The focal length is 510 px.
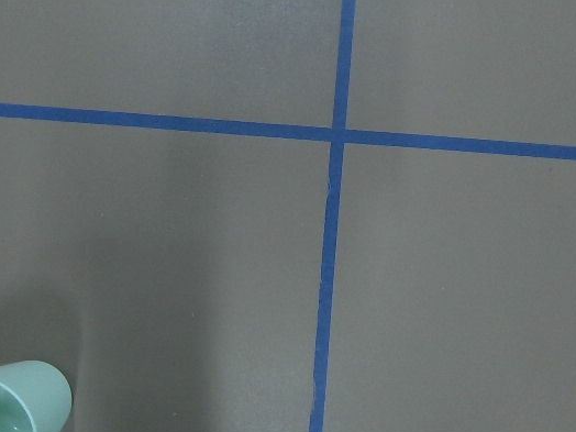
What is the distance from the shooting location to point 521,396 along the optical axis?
0.378 metres

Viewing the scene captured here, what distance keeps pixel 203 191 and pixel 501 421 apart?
276mm

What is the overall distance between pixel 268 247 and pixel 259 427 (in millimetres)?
131

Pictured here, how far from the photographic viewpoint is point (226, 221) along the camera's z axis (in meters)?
0.371

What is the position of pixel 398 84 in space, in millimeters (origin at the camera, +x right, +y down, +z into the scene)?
(82, -98, 382)

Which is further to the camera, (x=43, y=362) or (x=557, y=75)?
(x=557, y=75)

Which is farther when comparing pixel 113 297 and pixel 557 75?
pixel 557 75

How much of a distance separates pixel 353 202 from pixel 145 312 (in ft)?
0.566

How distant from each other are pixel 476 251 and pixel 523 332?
2.73 inches

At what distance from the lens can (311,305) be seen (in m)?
0.372

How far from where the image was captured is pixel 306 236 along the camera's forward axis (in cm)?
37.4

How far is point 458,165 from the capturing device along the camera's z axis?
0.382 meters

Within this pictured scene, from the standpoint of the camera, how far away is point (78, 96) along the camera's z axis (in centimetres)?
36.9

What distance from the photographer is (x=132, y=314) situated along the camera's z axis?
0.365m

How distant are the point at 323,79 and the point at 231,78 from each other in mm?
68

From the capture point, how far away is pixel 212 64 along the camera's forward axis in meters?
0.375

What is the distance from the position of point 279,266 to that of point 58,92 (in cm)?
20.8

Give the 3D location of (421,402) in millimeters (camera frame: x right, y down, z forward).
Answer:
(98, 137, 374)

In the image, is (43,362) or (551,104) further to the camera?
(551,104)

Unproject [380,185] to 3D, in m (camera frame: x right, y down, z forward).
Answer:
(0.068, -0.023, 0.379)

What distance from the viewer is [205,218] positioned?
37.1 centimetres
